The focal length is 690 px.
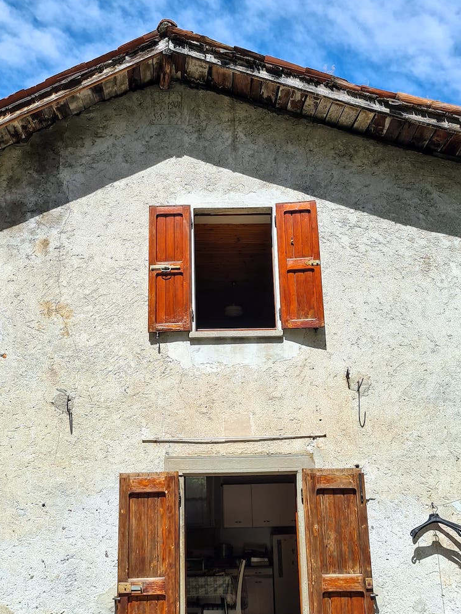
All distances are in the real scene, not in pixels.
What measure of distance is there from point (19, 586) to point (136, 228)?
11.9 ft

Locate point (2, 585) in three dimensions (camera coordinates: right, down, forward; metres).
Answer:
(-2.09, 2.55, 6.29)

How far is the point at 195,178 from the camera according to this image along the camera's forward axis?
7.42 m

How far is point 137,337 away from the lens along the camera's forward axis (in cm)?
689

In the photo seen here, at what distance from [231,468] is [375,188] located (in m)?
3.33

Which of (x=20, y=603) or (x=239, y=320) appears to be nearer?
(x=20, y=603)

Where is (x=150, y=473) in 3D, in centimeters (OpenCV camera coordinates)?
(-75, 157, 649)

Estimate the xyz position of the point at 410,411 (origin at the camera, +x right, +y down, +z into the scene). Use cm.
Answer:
(175, 101, 675)

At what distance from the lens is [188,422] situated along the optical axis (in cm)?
666

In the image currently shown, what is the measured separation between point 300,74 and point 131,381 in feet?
11.8

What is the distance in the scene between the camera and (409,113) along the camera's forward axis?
23.2ft

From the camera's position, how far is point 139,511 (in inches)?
252

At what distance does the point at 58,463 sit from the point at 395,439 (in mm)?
3238

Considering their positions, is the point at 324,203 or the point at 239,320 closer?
the point at 324,203

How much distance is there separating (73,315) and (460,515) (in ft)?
13.8

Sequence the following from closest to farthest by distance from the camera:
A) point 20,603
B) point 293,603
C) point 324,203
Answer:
point 20,603
point 324,203
point 293,603

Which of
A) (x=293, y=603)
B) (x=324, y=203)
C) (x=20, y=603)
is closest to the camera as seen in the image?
(x=20, y=603)

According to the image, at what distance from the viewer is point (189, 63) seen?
7.52 metres

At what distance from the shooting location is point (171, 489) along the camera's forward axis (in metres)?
6.44

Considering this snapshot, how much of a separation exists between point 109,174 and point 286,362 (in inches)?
109

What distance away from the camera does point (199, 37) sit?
282 inches

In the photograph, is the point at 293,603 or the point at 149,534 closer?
the point at 149,534

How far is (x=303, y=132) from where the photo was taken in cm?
760
